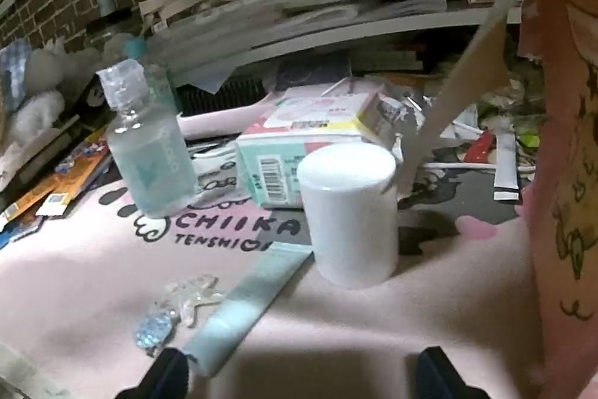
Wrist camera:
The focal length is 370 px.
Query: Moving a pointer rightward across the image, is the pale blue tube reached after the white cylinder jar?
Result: No.
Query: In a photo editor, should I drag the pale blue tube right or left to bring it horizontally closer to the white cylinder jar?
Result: Right.
